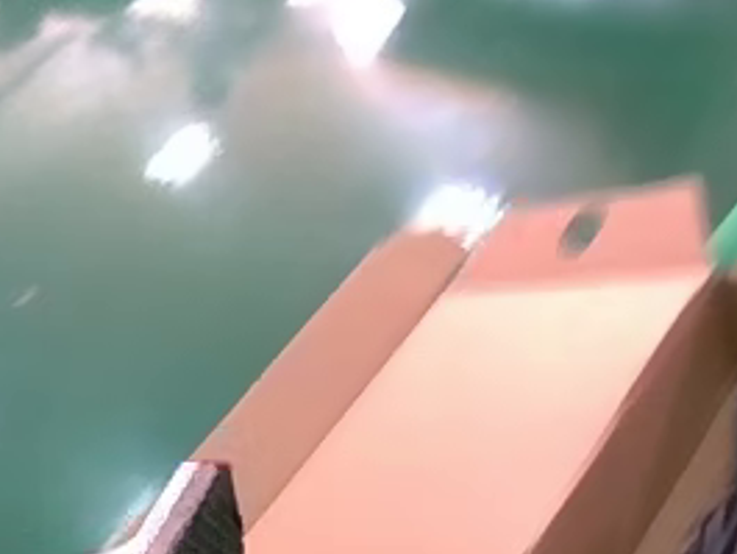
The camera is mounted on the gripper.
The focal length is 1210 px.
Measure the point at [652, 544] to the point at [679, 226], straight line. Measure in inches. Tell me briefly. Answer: The estimated distance from the point at [679, 226] to the point at [652, 544] is 5.8 in.
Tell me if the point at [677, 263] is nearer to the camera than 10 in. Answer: No
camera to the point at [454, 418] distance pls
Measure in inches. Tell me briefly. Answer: In this image, the depth of the point at [454, 418] is roughly 21.2 in.
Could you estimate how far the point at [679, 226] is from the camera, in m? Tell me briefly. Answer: The point at [679, 226] appears at a camera distance of 0.532 m.
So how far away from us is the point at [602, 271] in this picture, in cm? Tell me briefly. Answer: The point at [602, 271] appears at a camera distance of 55.5 cm.
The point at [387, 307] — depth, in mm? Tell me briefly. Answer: From where the picture was taken, the point at [387, 307] is about 627 mm away.
